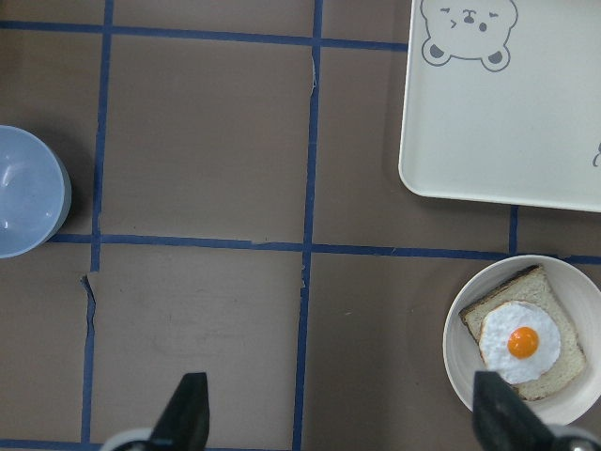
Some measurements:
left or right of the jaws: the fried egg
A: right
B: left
A: right
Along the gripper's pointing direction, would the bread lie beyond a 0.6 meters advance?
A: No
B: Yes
A: No
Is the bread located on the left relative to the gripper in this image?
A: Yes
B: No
B: No
